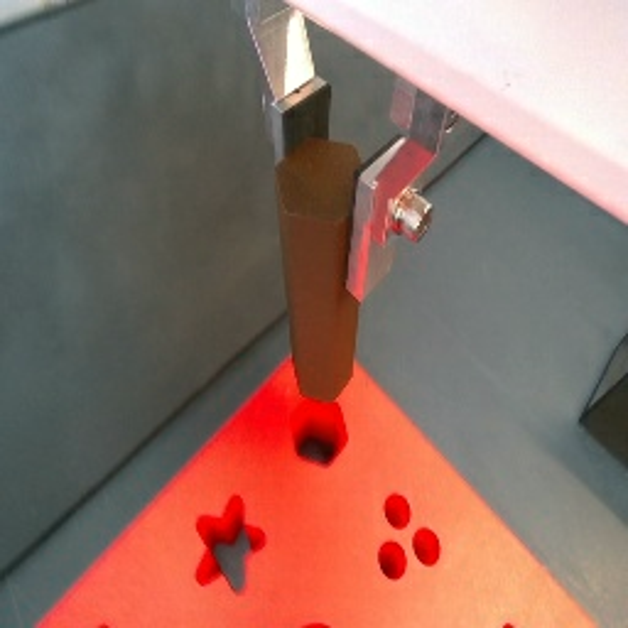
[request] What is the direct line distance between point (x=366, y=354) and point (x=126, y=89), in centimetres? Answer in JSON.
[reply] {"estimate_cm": 22.9}
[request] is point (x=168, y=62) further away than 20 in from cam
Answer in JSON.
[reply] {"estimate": false}
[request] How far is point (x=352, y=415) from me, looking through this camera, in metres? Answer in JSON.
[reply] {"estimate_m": 0.241}
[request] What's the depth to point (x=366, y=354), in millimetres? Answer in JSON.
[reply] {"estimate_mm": 320}
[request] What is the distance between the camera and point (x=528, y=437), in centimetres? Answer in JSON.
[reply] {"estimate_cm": 29.1}
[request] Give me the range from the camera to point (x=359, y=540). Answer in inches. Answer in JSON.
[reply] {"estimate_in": 8.2}
